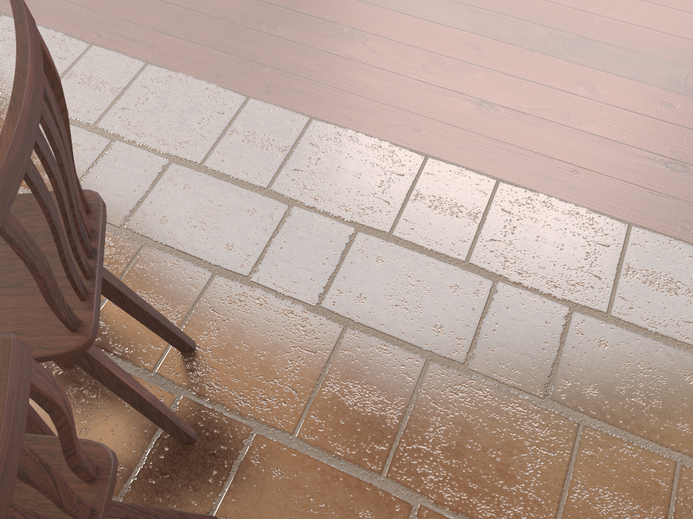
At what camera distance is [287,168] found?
7.91 feet

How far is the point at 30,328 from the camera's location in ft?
3.75

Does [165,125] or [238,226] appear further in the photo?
[165,125]

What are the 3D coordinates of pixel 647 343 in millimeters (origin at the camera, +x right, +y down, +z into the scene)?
(1023, 287, 2041)

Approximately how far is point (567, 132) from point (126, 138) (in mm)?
1833

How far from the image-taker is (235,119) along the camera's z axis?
2.54 meters

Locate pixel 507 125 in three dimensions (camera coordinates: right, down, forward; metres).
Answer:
(0.68, -0.57, 2.52)

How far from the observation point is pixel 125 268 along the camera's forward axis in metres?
2.18

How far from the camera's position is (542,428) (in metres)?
1.90

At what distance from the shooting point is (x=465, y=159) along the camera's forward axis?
2435 millimetres

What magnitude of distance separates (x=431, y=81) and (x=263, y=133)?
2.56 feet

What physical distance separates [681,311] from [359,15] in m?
1.91

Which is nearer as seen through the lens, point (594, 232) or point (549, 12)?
point (594, 232)

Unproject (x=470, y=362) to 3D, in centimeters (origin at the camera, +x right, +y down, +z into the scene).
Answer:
(41, 35, 201)

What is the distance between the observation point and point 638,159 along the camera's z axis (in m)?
2.44

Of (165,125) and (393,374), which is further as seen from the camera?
(165,125)

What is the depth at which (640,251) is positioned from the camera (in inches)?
87.4

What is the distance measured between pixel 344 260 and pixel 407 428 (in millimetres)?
642

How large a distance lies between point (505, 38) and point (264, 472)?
85.3 inches

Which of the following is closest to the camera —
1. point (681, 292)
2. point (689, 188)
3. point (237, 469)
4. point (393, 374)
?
point (237, 469)

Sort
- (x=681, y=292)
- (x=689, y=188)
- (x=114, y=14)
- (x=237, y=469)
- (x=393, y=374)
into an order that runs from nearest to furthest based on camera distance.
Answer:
(x=237, y=469)
(x=393, y=374)
(x=681, y=292)
(x=689, y=188)
(x=114, y=14)

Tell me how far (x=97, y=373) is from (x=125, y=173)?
1.21 m

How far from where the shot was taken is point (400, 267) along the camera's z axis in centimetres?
219
